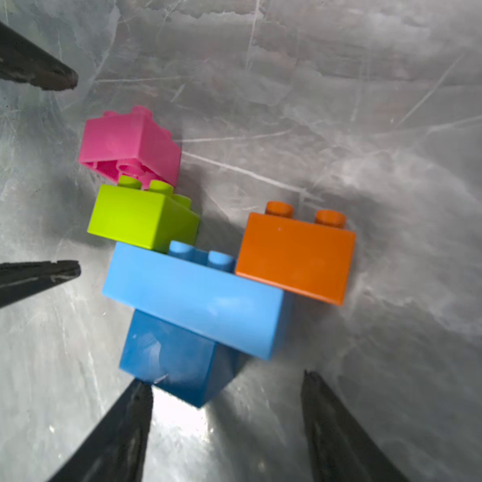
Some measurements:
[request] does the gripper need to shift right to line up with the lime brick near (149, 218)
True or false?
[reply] false
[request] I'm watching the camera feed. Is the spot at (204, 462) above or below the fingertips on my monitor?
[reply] below
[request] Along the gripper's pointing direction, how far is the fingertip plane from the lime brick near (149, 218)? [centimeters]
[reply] 2.0 cm
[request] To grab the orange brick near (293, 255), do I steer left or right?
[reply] right
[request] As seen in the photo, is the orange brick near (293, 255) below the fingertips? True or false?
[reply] false
